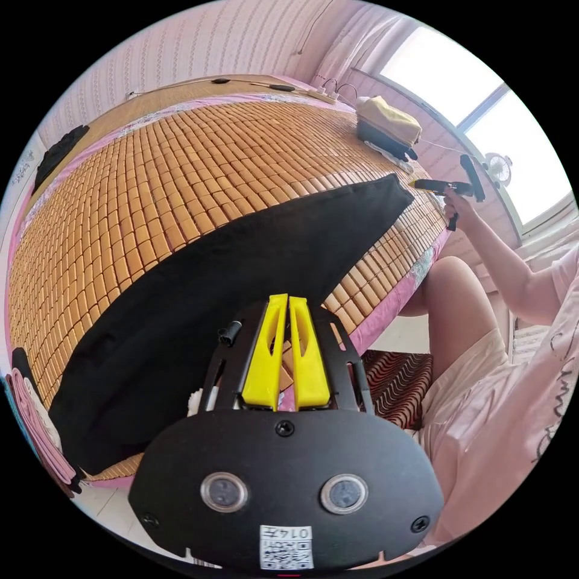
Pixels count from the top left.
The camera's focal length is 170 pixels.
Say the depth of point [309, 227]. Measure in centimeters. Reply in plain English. From the lens, point [309, 227] is about 28.2cm away.
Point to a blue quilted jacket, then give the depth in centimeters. I can't tell, because I don't see any blue quilted jacket.
